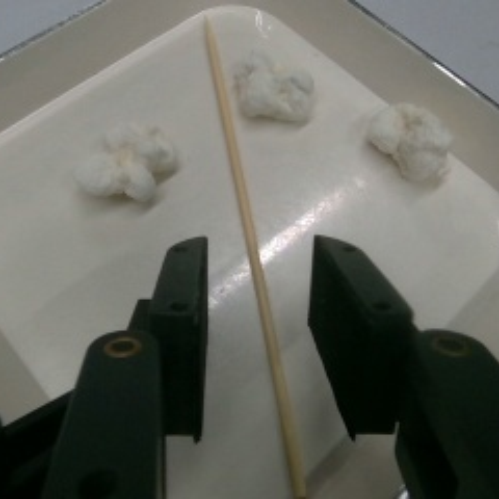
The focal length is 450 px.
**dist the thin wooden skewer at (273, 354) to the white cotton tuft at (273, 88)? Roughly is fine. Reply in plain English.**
Just about 8 centimetres.

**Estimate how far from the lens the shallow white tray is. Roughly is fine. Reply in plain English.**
Close to 12 centimetres.

